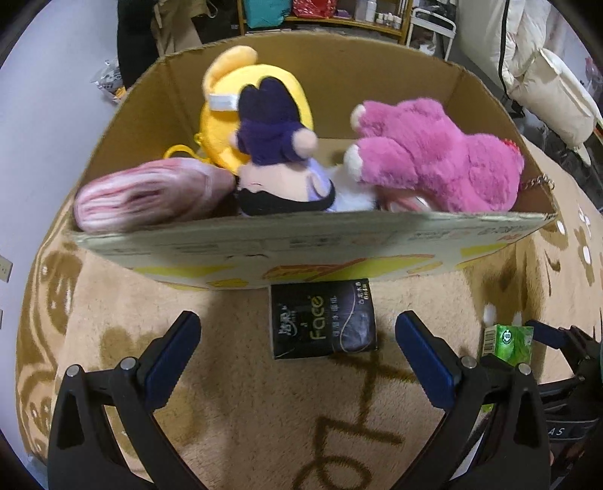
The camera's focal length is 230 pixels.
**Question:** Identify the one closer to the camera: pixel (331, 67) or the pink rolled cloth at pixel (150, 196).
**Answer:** The pink rolled cloth at pixel (150, 196).

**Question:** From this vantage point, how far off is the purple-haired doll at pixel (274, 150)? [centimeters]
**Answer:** About 10.9 cm.

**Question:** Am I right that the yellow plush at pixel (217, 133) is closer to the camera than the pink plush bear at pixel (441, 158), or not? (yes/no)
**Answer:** No.

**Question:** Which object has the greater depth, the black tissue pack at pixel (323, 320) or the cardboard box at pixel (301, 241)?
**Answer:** The black tissue pack.

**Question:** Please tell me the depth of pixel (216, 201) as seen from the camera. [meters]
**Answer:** About 0.080 m.

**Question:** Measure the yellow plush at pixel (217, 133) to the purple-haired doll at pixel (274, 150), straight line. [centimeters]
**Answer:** About 5.3 cm.

